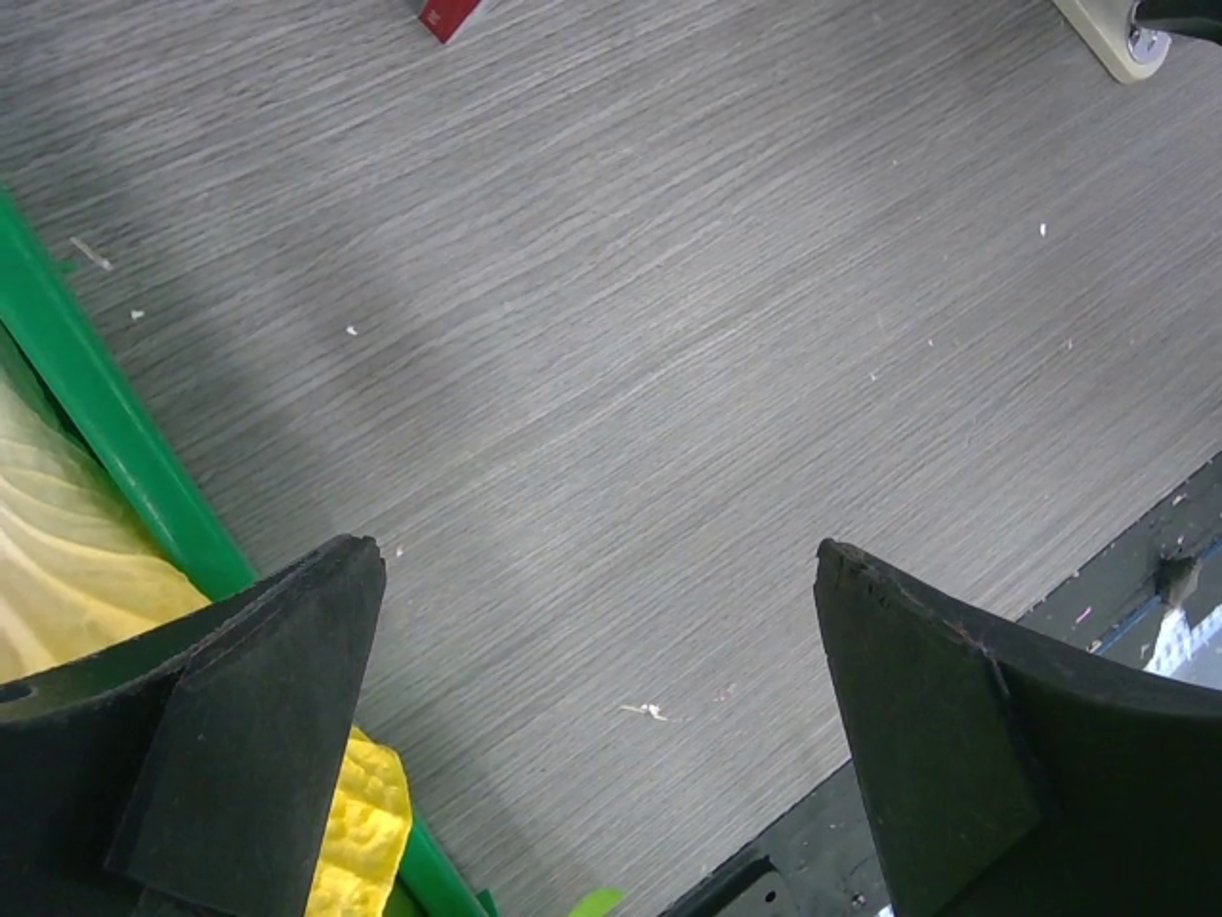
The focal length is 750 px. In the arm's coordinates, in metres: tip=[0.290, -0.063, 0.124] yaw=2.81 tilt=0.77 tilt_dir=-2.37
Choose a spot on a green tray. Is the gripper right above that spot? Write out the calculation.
Green tray: at (44, 319)
Going straight down, the gripper lands at: (463, 453)
Error right in the image ≈ -0.095 m
Error up in the image ≈ 0.046 m
Image right, in the arm's axes = (cos(yaw), sin(yaw)) = (cos(2.81), sin(2.81)) = (-0.946, 0.326)
Image up, in the arm's axes = (-sin(yaw), cos(yaw)) = (-0.326, -0.946)
Move = error right * image right + error up * image up = -0.095 * (-0.946, 0.326) + 0.046 * (-0.326, -0.946) = (0.075, -0.074) m
New position = tip + move = (0.290, -0.063) + (0.075, -0.074) = (0.365, -0.137) m
Distance to move = sqrt(0.075^2 + (-0.074)^2) = 0.105 m
Lined up (within 0.02 m)? 0.105 >= 0.02, so no
